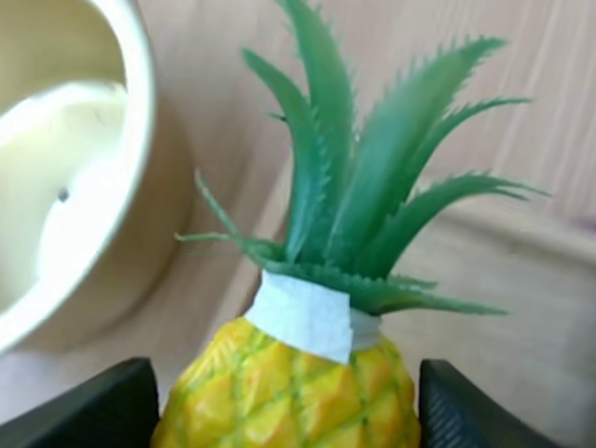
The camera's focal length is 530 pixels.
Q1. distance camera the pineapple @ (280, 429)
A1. Around 3.6 inches

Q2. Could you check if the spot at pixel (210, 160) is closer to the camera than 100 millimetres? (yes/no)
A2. No

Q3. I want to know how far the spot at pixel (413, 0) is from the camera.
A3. Around 9.4 inches

